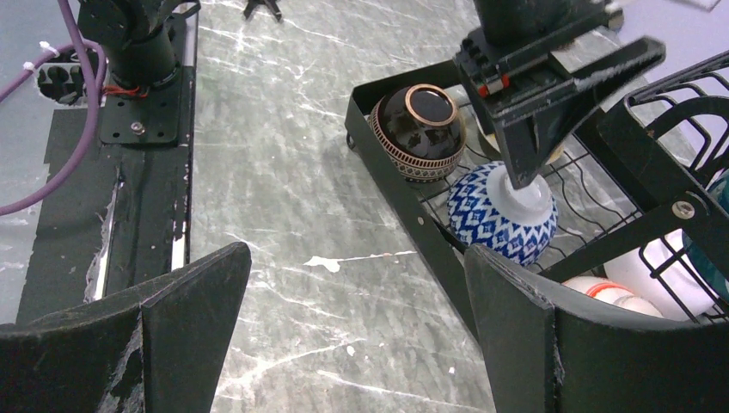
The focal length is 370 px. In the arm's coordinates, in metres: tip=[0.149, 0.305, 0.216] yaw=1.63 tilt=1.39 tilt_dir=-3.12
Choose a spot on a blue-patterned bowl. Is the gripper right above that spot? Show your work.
Blue-patterned bowl: pixel (502, 217)
Going straight down, the gripper lands at: (318, 342)
Error right in the image ≈ 0.156 m
Error up in the image ≈ 0.104 m
Image right, in the arm's axes = (cos(yaw), sin(yaw)) = (cos(1.63), sin(1.63)) = (-0.059, 0.998)
Image up, in the arm's axes = (-sin(yaw), cos(yaw)) = (-0.998, -0.059)
Move = error right × image right + error up × image up = 0.156 × (-0.059, 0.998) + 0.104 × (-0.998, -0.059) = (-0.113, 0.150) m
Goal = tip + move = (0.149, 0.305) + (-0.113, 0.150) = (0.036, 0.455) m
Length of the move = √((-0.113)² + 0.150²) = 0.188 m
Lined up (within 0.02 m)? 0.188 ≥ 0.02, so no
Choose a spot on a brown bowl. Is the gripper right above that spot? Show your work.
Brown bowl: pixel (416, 122)
Going straight down, the gripper lands at: (318, 342)
Error right in the image ≈ 0.073 m
Error up in the image ≈ 0.189 m
Image right, in the arm's axes = (cos(yaw), sin(yaw)) = (cos(1.63), sin(1.63)) = (-0.059, 0.998)
Image up, in the arm's axes = (-sin(yaw), cos(yaw)) = (-0.998, -0.059)
Move = error right × image right + error up × image up = 0.073 × (-0.059, 0.998) + 0.189 × (-0.998, -0.059) = (-0.193, 0.062) m
Goal = tip + move = (0.149, 0.305) + (-0.193, 0.062) = (-0.044, 0.367) m
Length of the move = √((-0.193)² + 0.062²) = 0.203 m
Lined up (within 0.02 m)? 0.203 ≥ 0.02, so no
